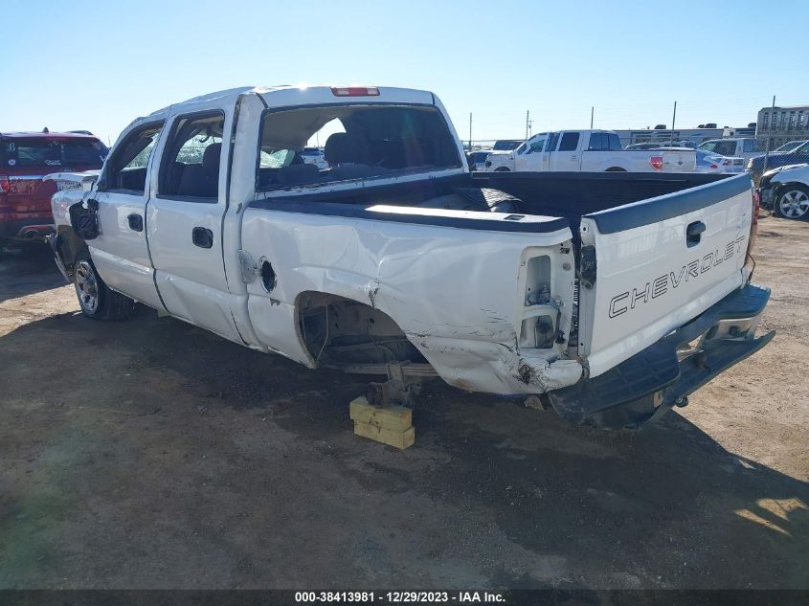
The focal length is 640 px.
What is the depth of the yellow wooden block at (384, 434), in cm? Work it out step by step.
Endpoints: (354, 433), (415, 438)
Real span ≈ 36.7 cm
Span in the image = √((415 - 354)² + (438 - 433)²) = 61 px
Distance from the camera = focal length · real span / span in the image = 640 · 36.7 / 61 = 385.0 cm
